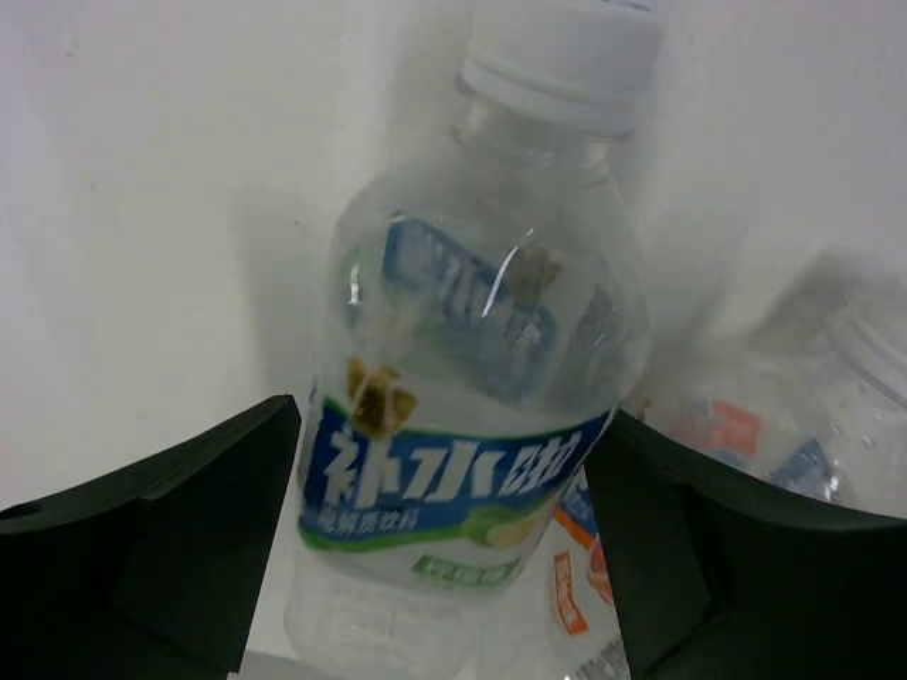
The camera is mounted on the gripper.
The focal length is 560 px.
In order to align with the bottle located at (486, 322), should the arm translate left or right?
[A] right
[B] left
[A]
